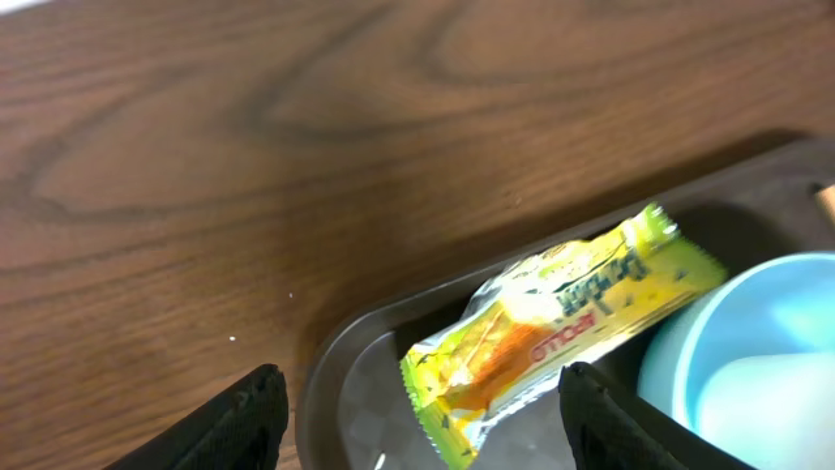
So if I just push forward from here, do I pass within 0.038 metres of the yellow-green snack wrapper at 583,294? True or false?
False
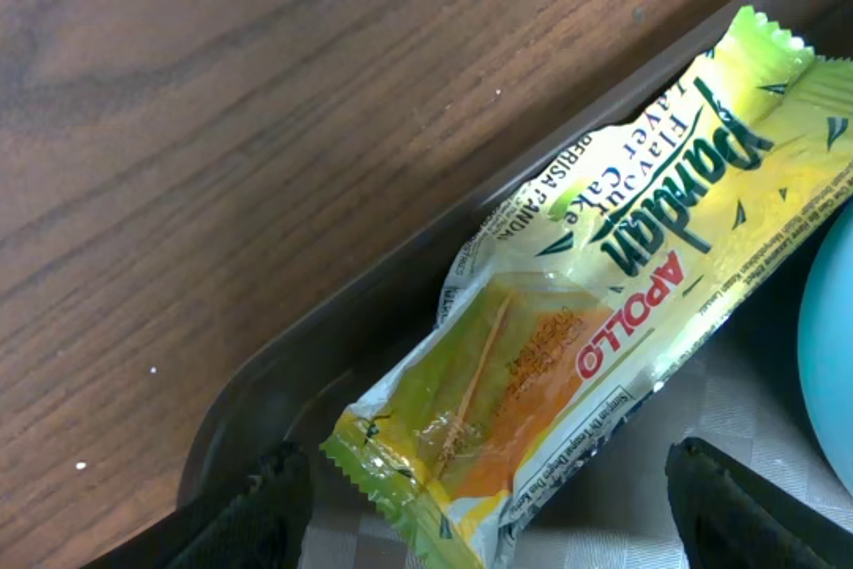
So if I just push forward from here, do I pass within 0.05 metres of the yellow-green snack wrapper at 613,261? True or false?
True
